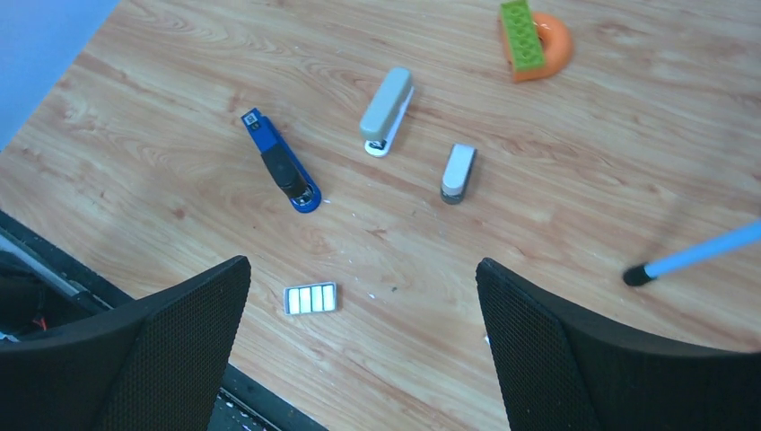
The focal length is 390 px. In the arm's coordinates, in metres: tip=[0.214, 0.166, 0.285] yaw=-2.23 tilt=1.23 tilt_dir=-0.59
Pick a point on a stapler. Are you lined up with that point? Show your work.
Stapler: at (294, 181)
Where the gripper would land if lowered vertically: (420, 322)
Gap right in the image ≈ -0.125 m
Gap up in the image ≈ 0.141 m
Image right, in the arm's axes = (cos(yaw), sin(yaw)) = (cos(-2.23), sin(-2.23)) = (-0.612, -0.790)
Image up, in the arm's axes = (-sin(yaw), cos(yaw)) = (0.790, -0.612)
Move = gap right × image right + gap up × image up = -0.125 × (-0.612, -0.790) + 0.141 × (0.790, -0.612) = (0.188, 0.012) m
Target = tip + move = (0.214, 0.166) + (0.188, 0.012) = (0.402, 0.178) m
Distance to move = √(0.188² + 0.012²) = 0.188 m
Lined up (within 0.02 m)? 0.188 ≥ 0.02, so no
